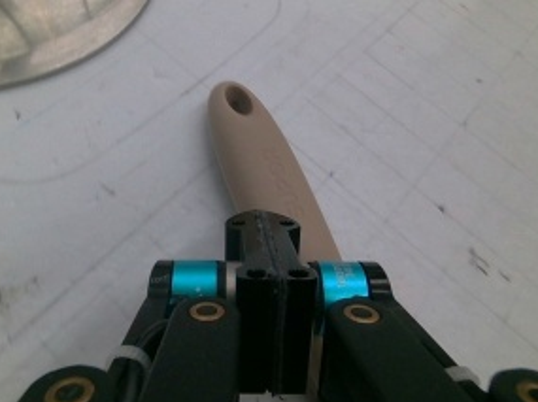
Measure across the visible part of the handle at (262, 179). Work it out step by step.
Physical size ≈ 2.0 cm
Opposite edges: (231, 195), (297, 162)
Apparent size = √((297 - 231)² + (195 - 162)²) = 74 px
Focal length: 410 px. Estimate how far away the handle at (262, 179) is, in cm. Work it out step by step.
Depth = focal length × physical size / apparent size = 410 × 2.0 / 74 = 11.1 cm
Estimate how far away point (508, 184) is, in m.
0.150
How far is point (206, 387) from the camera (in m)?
0.052
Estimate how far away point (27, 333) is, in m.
0.104
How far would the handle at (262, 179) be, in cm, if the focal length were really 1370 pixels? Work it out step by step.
Depth = focal length × physical size / apparent size = 1370 × 2.0 / 74 = 37.0 cm
